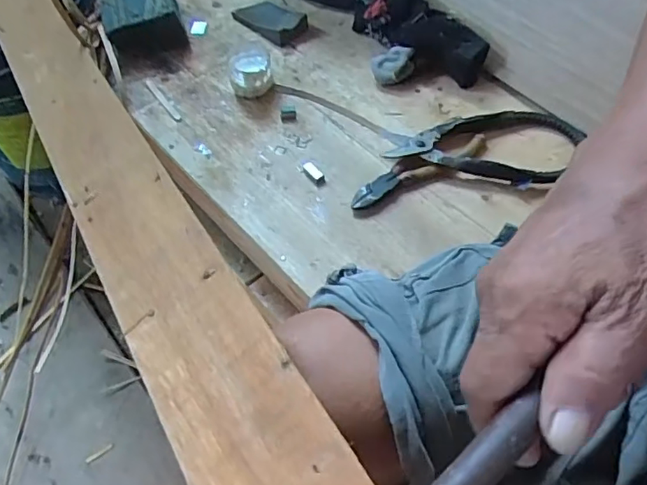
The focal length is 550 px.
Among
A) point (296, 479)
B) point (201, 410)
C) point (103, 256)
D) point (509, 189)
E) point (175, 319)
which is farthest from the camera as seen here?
point (509, 189)

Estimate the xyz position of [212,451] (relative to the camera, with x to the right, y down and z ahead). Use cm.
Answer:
(-5.7, 10.8, 28.5)

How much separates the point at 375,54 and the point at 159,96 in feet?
0.879

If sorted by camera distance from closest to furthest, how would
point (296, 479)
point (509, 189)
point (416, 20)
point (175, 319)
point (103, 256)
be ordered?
point (296, 479)
point (175, 319)
point (103, 256)
point (509, 189)
point (416, 20)

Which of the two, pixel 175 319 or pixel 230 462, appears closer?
pixel 230 462

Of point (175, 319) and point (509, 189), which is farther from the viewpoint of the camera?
point (509, 189)

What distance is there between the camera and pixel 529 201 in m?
0.567

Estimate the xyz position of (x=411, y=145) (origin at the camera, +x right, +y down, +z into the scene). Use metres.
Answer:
(0.093, -0.103, 0.589)

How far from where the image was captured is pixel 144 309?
35.2 cm

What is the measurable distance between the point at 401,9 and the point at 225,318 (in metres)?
0.483

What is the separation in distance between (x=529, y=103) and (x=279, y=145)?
28.6 cm

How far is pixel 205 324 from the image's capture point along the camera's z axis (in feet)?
1.088

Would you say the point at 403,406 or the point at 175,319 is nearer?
the point at 403,406

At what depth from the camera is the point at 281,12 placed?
0.742 m

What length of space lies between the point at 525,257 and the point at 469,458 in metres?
0.074

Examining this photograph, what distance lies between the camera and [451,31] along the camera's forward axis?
0.656 meters

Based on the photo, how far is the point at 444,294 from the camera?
0.331 m

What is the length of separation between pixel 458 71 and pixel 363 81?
4.45 inches

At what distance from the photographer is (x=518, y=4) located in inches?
23.94

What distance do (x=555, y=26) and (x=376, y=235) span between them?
0.303m

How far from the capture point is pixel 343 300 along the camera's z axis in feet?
1.093

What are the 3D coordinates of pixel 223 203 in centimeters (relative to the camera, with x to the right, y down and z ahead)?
(-10.5, -4.1, 58.2)

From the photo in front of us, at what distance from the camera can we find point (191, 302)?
34.4 cm
